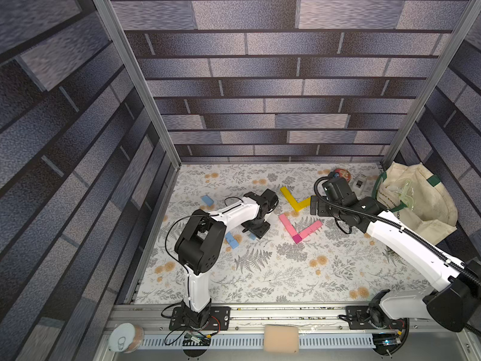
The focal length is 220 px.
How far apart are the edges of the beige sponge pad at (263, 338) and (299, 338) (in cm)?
11.8
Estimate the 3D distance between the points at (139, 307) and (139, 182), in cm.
48.2
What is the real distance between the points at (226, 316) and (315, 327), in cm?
30.5
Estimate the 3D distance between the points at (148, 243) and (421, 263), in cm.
102.3
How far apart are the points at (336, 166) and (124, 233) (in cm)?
104.5
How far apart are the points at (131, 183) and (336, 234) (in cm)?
87.8
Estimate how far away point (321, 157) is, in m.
1.256
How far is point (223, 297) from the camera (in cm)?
80.4
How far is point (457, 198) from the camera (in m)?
0.790
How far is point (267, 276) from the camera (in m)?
0.850
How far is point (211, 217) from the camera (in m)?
0.539
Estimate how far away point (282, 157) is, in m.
1.251
